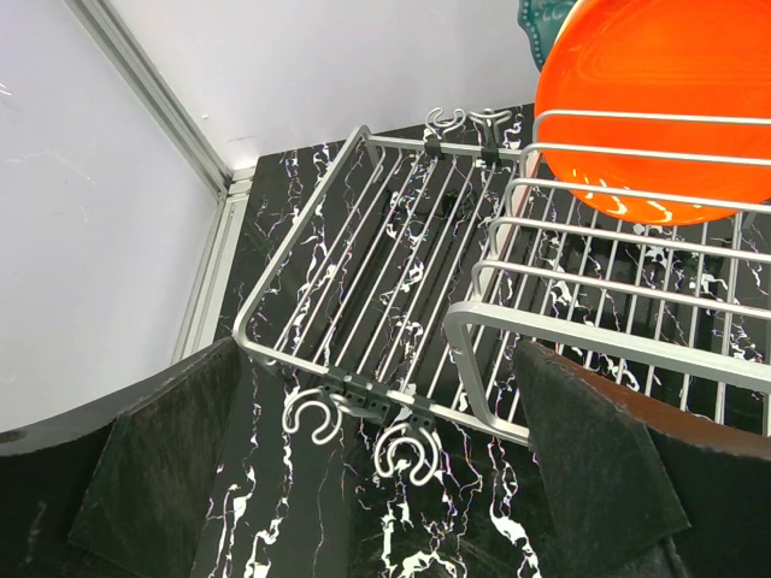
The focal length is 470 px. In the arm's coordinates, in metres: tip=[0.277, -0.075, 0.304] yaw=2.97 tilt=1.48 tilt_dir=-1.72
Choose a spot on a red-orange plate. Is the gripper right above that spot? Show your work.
Red-orange plate: at (678, 57)
Going straight down, the gripper lands at: (471, 516)
Offset right in the image ≈ 0.161 m
Offset up in the image ≈ 0.192 m
Image right, in the arm's axes = (cos(yaw), sin(yaw)) = (cos(2.97), sin(2.97)) = (-0.985, 0.171)
Image up, in the arm's axes = (-sin(yaw), cos(yaw)) = (-0.171, -0.985)
Move = offset right * image right + offset up * image up = 0.161 * (-0.985, 0.171) + 0.192 * (-0.171, -0.985) = (-0.191, -0.162) m
New position = tip + move = (0.277, -0.075) + (-0.191, -0.162) = (0.086, -0.237) m
Distance to move = sqrt((-0.191)^2 + (-0.162)^2) = 0.250 m
Lined up (within 0.02 m)? 0.250 >= 0.02, so no
